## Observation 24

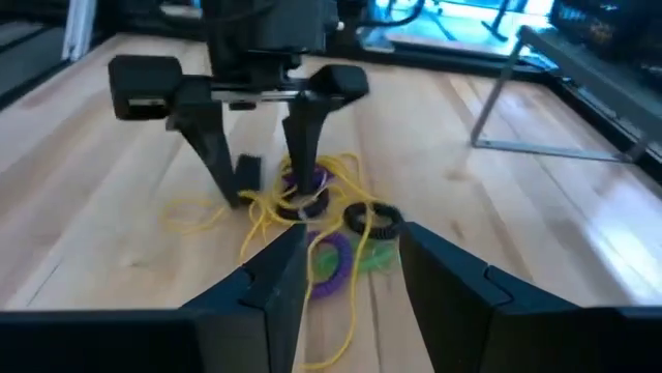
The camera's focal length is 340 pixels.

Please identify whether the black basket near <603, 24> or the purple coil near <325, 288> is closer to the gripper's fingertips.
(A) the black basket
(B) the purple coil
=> (B)
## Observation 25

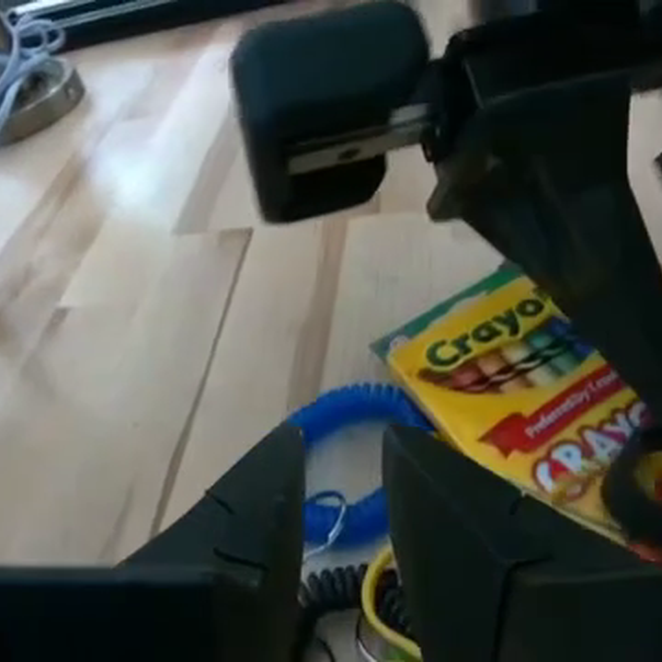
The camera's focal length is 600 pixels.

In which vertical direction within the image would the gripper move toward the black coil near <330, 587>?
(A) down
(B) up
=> (A)
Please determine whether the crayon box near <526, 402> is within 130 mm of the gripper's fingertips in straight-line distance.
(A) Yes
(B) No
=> (A)
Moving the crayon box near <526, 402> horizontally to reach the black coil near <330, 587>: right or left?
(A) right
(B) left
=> (B)
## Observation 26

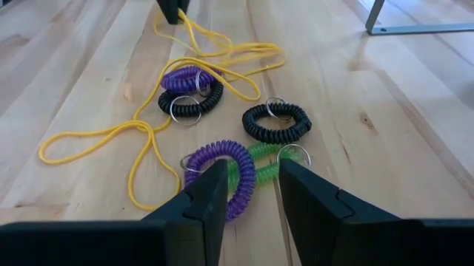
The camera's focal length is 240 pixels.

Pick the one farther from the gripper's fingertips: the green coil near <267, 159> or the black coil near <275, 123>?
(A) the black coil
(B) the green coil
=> (A)
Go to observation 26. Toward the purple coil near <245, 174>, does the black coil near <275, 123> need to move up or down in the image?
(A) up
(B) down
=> (B)
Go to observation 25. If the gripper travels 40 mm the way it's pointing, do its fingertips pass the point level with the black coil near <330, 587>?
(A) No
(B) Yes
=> (B)
